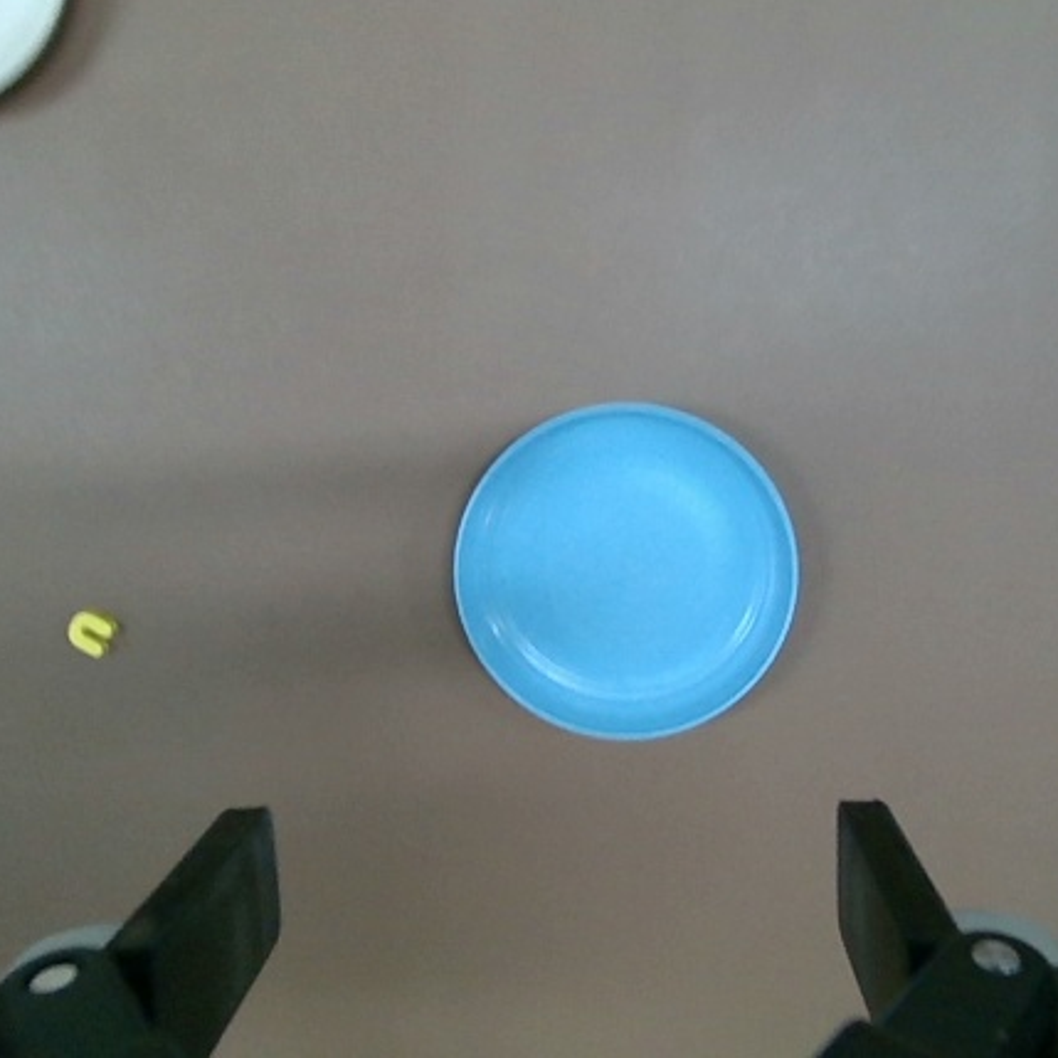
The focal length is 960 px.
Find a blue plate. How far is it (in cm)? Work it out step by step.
Pixel: (625, 570)
Edge pixels: (455, 572), (797, 572)
Apparent size = 797 - 455 = 342 px
Physical size ~ 19.8 cm
Distance from the camera = focal length * physical size / apparent size = 960 * 19.8 / 342 = 55.6 cm
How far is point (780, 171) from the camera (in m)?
0.54
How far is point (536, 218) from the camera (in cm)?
54.5
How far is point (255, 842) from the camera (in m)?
0.14
